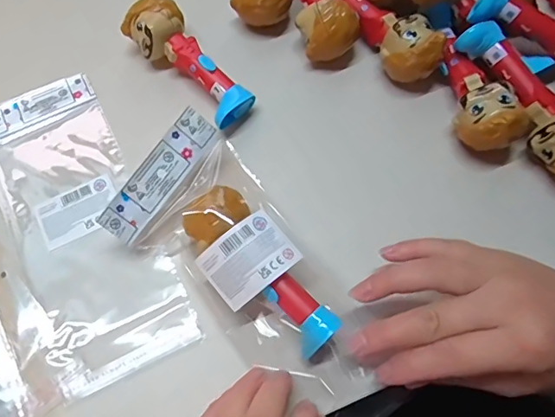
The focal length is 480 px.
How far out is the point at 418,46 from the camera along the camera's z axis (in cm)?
36.1

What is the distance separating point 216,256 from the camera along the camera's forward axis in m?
0.297

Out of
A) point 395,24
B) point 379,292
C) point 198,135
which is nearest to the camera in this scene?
point 379,292

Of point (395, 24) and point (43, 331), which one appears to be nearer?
point (43, 331)

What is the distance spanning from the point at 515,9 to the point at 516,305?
226 millimetres

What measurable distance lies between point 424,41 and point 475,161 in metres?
0.097

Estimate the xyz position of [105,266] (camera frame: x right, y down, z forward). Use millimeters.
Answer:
(-120, 40, 326)

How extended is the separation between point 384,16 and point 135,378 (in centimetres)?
31.9

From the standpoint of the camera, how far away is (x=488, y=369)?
266 mm

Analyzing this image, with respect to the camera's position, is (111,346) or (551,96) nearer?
(111,346)

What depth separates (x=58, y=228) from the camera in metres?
0.337

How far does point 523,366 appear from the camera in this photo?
0.264 meters

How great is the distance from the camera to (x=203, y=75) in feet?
1.199

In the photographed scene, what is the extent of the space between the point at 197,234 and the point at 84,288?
9.0 cm

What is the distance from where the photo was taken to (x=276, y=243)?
0.983 feet

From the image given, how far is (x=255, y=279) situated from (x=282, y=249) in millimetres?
25

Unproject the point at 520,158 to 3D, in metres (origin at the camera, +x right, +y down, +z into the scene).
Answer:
(0.174, -0.037, 0.372)

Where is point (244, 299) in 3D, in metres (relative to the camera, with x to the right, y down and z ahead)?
(-0.021, 0.055, 0.295)

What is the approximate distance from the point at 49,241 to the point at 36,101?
123 mm

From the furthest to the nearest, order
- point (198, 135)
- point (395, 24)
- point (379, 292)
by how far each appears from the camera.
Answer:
point (395, 24) → point (198, 135) → point (379, 292)

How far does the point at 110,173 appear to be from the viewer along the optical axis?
0.355m

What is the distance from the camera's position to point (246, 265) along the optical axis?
0.292 metres

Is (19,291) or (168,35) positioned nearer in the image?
(19,291)
